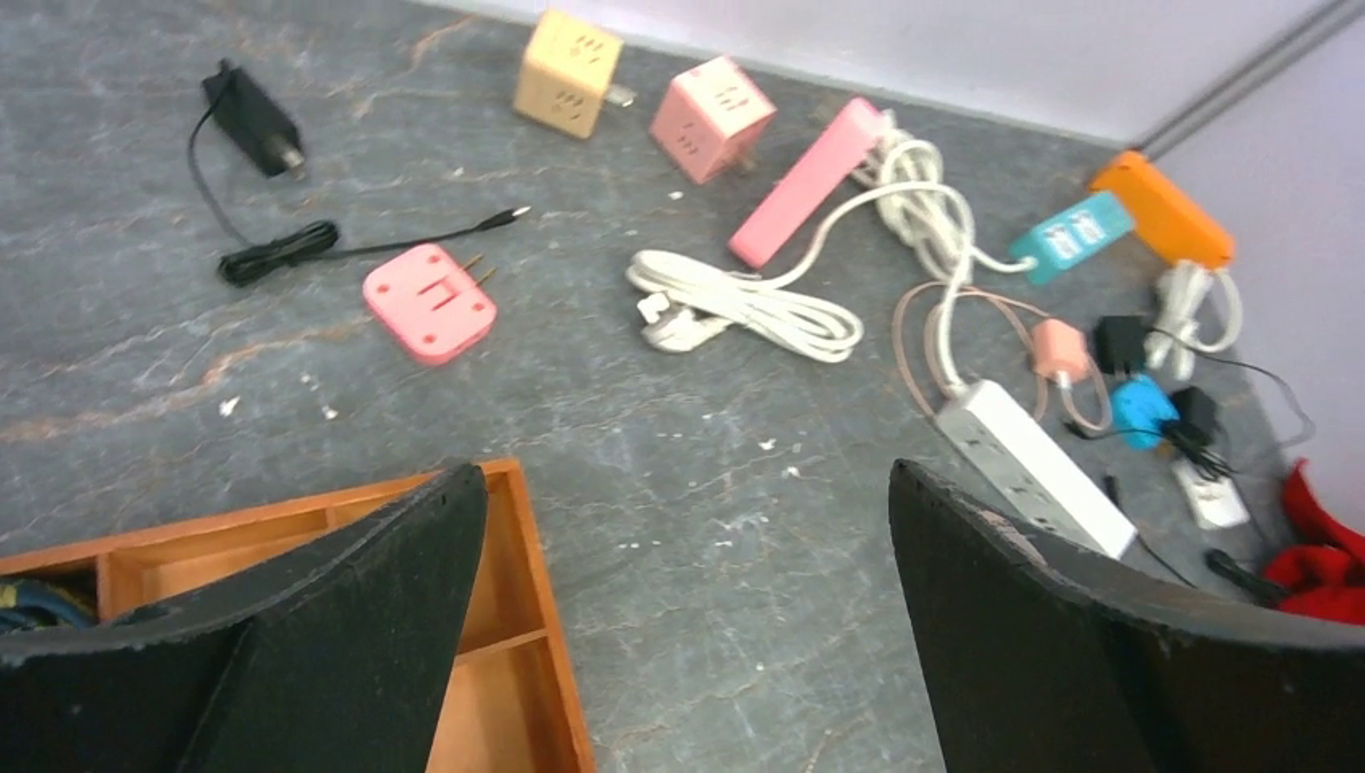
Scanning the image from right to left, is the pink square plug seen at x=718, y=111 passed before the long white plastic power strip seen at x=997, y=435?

no

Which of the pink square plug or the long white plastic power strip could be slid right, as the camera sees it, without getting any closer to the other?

the long white plastic power strip

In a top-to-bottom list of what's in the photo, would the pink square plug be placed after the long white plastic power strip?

no

